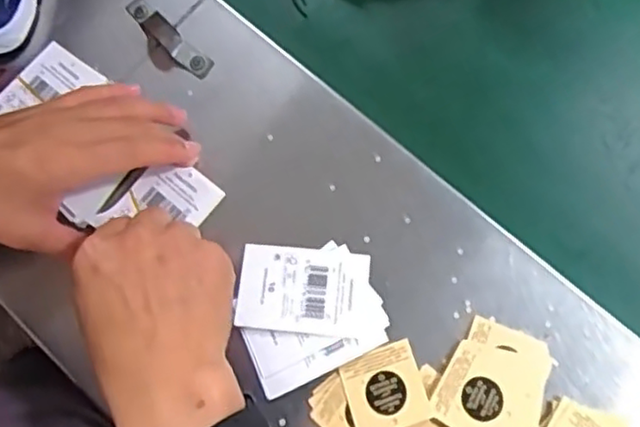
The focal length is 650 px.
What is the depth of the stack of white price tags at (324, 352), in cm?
39.2
